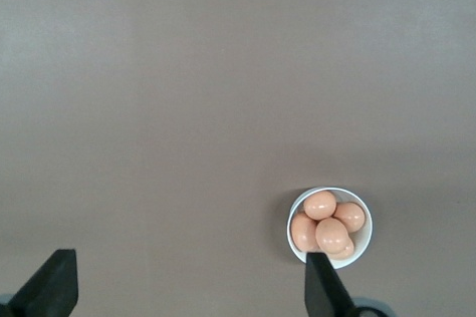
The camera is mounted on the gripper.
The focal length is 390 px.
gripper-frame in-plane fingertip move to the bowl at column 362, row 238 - 21.3 centimeters to the right, 15.1 centimeters down
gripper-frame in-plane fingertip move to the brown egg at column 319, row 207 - 15.0 centimeters to the right, 10.3 centimeters down
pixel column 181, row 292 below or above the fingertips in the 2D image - below
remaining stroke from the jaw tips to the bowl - 36.1 centimeters
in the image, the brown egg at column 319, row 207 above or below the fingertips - above
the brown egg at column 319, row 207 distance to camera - 52.9 centimeters
